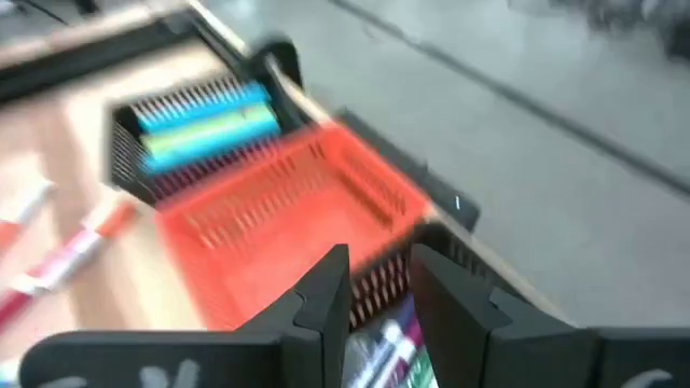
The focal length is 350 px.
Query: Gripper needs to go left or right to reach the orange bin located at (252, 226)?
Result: Left for the orange bin located at (252, 226).
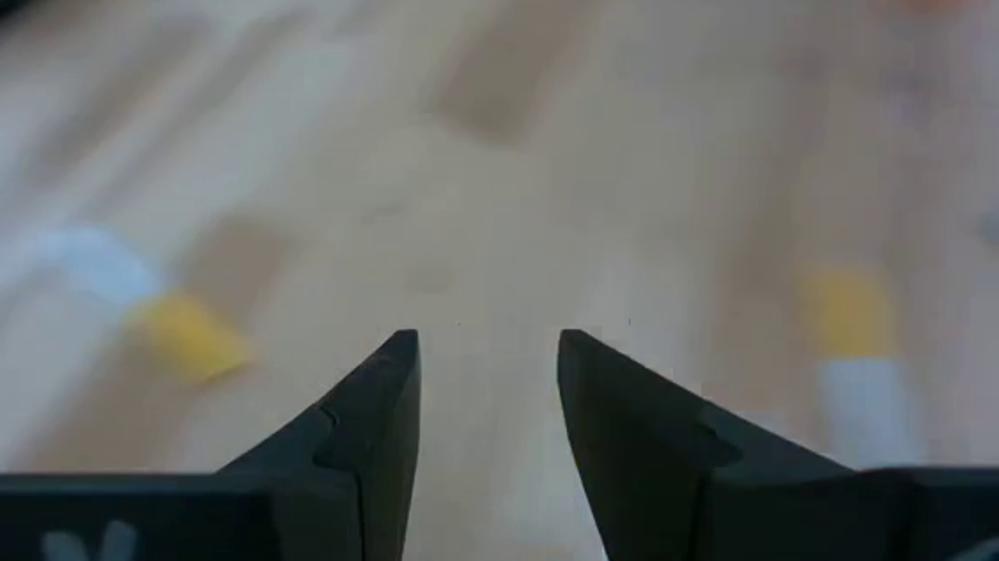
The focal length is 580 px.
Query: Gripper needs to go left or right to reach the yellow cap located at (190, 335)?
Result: Left for the yellow cap located at (190, 335).
